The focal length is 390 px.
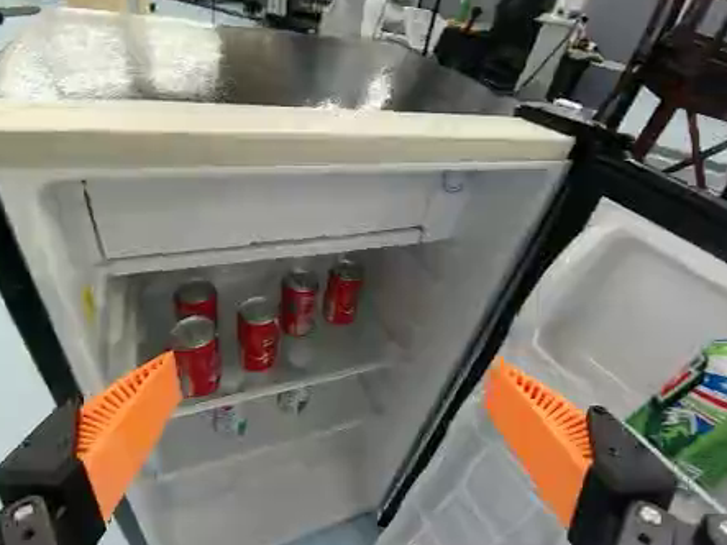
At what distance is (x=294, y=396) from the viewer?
0.680 m

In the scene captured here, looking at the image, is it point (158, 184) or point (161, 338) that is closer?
point (158, 184)

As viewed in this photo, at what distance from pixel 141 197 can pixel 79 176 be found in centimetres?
9.9

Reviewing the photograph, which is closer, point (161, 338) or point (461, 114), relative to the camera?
point (461, 114)

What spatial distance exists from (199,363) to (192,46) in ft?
1.153

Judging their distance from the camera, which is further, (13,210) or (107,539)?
(107,539)

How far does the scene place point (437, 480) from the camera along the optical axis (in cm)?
51.4

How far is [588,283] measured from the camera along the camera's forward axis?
13.91 inches

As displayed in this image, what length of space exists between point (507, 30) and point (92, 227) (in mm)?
2543

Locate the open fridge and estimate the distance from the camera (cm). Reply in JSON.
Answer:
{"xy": [238, 143], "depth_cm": 23.0}

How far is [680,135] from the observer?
304.7cm

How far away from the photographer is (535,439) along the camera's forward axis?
144mm

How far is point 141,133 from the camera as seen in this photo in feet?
0.671

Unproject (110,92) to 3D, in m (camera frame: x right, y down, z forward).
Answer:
(-0.159, -0.113, 0.237)

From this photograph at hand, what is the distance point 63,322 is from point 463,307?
417 millimetres

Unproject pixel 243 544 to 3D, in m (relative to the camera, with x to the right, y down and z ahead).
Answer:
(-0.227, 0.515, 0.713)

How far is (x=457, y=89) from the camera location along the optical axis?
1.420ft

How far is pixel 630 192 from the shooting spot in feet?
1.082
